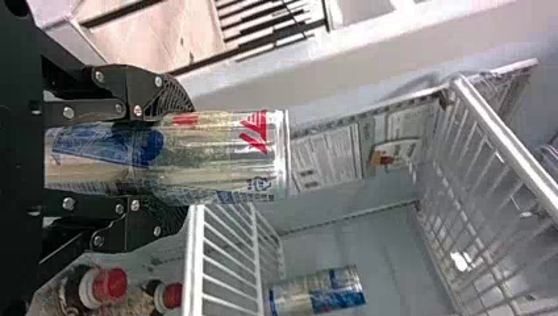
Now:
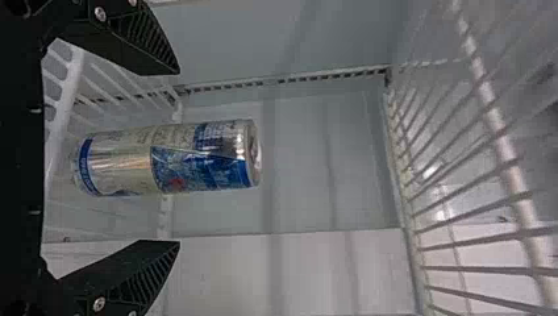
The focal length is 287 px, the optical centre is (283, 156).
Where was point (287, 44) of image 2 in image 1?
[351, 200]
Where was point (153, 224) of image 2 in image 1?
out of view
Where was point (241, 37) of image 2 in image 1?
[324, 202]
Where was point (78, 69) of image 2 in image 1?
[257, 249]
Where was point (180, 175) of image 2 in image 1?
[327, 305]
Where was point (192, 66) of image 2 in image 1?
[291, 220]
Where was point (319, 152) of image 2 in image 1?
[382, 263]
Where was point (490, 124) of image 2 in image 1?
[484, 259]
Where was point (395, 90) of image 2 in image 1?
[426, 214]
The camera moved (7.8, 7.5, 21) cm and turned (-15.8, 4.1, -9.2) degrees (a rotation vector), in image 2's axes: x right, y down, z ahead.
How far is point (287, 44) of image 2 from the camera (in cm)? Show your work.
Same point in image 1: (351, 200)
Lens distortion: small
Corrected for the turn = (351, 200) rotated by (15.8, -4.1, 9.2) degrees = (328, 129)
Disparity in y = 129 - 44 = 85 px
Pixels from centre = 129 - 156 = -27 px
Depth = (focal length × move down - pixels from centre × move ahead) / disparity = (287 × 7.5 - (-27) × 21) / 85 = (2152.5 - (-567)) / 85 = 2719.5 / 85 = 32.0 cm
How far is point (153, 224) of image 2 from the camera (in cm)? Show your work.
Same point in image 1: out of view, so can't triangulate
Depth ≈ 33.4 cm
